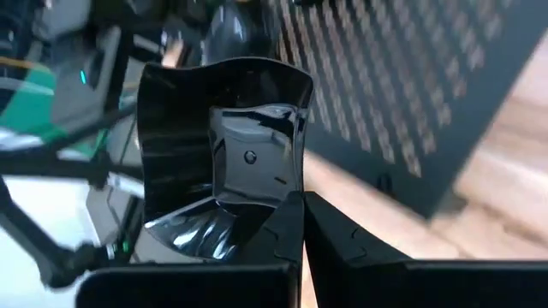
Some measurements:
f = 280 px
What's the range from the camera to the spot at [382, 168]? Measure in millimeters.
Maybe 163 millimeters.
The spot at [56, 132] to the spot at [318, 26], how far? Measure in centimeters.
They're about 52.9 centimeters apart.
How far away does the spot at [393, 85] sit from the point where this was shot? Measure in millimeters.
166 millimeters.
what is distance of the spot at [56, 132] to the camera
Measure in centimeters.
It's roughly 50.2 centimeters from the lens.
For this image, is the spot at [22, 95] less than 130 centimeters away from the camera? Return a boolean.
false
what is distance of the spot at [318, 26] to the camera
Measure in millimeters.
Around 208 millimeters.
